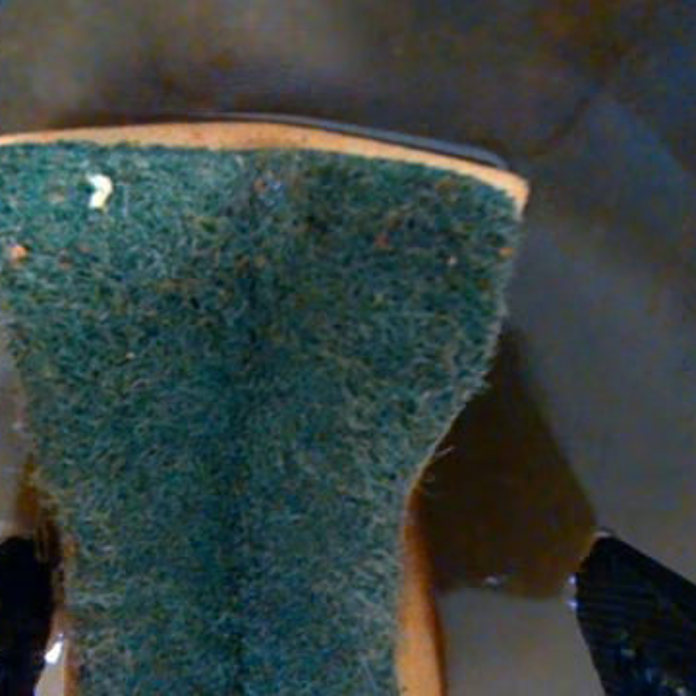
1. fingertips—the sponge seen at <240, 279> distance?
Roughly 5.4 cm
